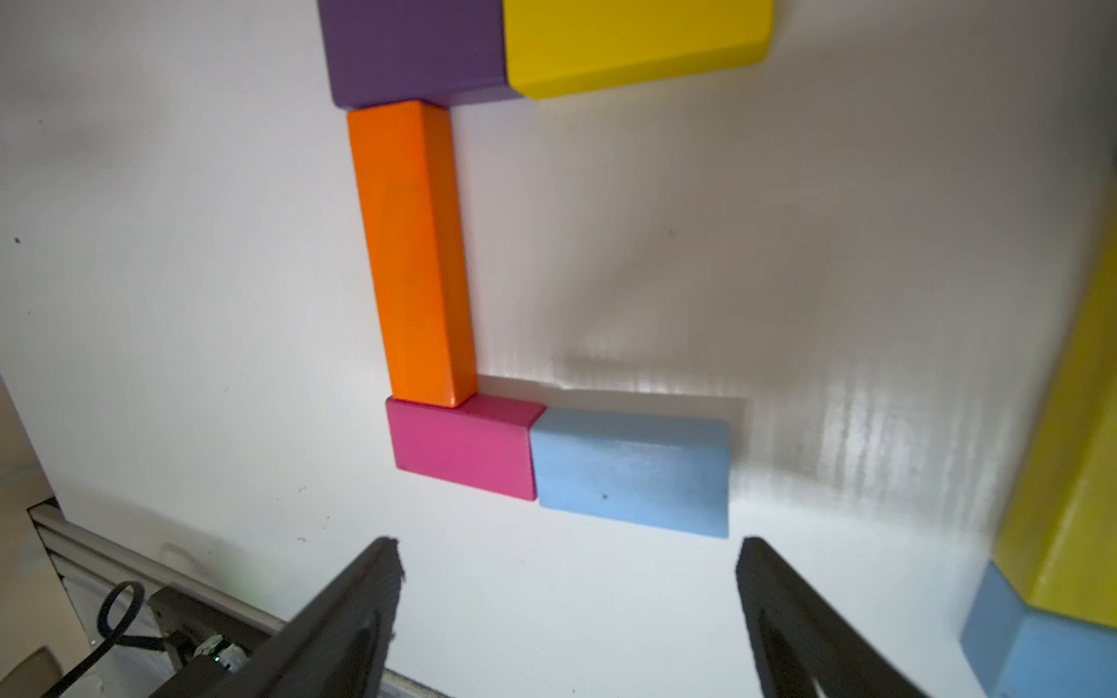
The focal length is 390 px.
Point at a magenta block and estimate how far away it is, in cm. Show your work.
Position in the image: (463, 449)
Opposite edges: (456, 483), (469, 398)
Apparent size = sqrt((469 - 456)^2 + (483 - 398)^2) = 86 px
Physical size: about 3.0 cm
Depth = focal length * physical size / apparent size = 390 * 3.0 / 86 = 13.6 cm
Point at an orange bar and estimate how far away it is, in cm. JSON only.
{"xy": [413, 253], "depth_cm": 12.5}
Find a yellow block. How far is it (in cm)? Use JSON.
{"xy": [635, 42], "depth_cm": 9.0}
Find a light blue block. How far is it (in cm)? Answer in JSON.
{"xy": [632, 472], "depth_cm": 11.9}
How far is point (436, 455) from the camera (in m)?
0.144
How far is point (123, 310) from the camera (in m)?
0.214
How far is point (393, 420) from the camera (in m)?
0.147
